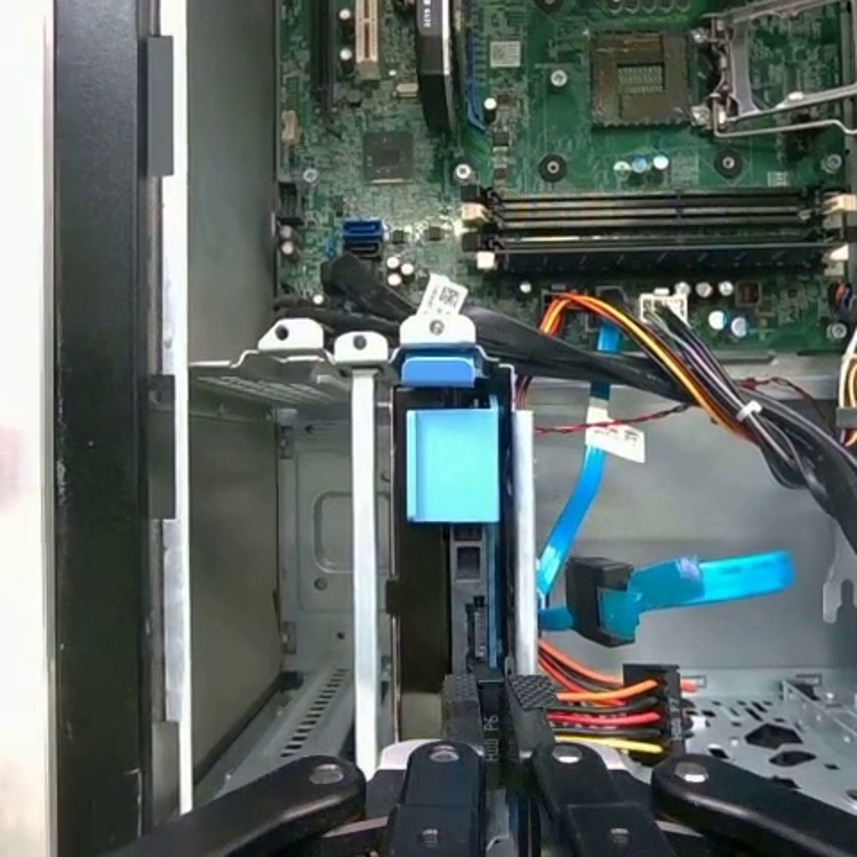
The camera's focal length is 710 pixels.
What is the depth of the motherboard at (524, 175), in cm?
30.2
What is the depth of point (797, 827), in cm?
9.5
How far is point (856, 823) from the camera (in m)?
0.10
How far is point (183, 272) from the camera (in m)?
0.16
